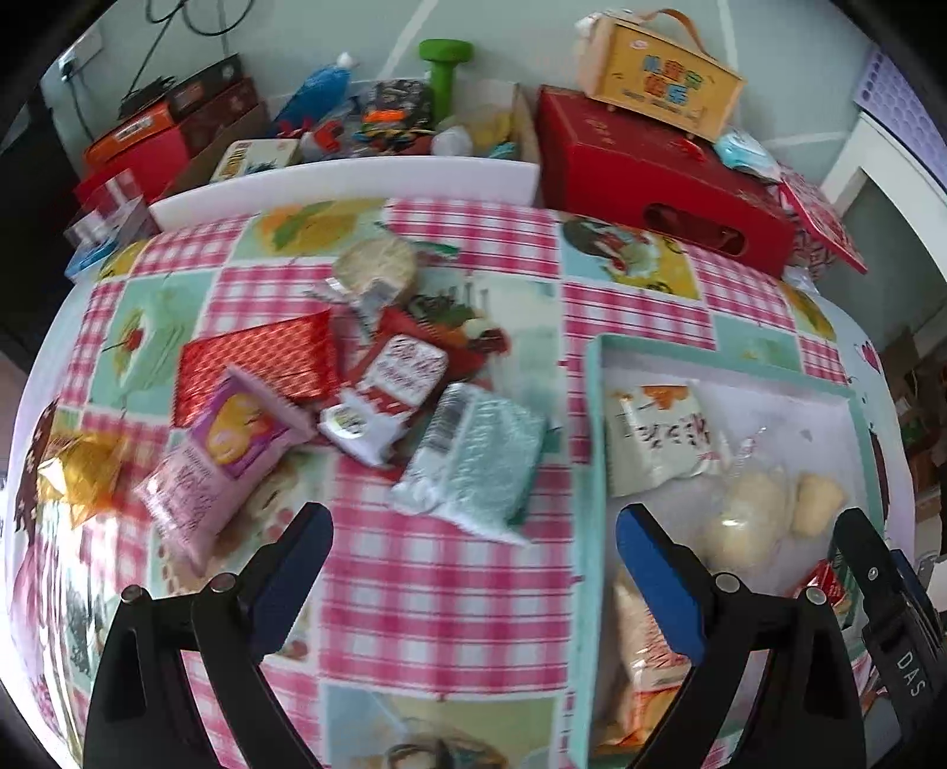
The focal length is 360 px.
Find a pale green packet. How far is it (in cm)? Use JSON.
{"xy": [474, 462], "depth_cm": 15.9}
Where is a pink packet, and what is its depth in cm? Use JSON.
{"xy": [219, 456], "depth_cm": 14.0}
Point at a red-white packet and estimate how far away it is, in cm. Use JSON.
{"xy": [385, 397], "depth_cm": 17.0}
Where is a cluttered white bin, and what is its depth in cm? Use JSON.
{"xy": [356, 172], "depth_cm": 24.4}
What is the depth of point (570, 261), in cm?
23.7
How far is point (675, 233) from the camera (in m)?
0.321
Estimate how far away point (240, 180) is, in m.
0.234
